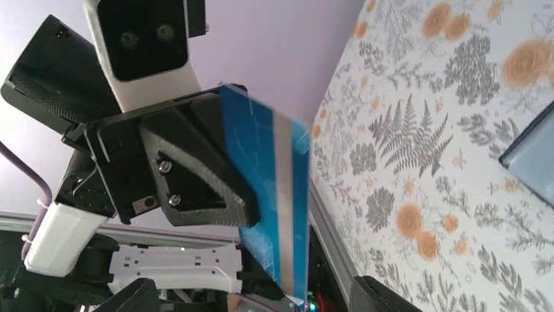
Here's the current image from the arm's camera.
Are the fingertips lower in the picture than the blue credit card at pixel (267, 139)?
Yes.
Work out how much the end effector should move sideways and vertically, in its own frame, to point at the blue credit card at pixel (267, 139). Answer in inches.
Move the gripper 0.1 in right and 1.5 in up.
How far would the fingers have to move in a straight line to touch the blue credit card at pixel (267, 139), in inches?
That's about 1.9 in.
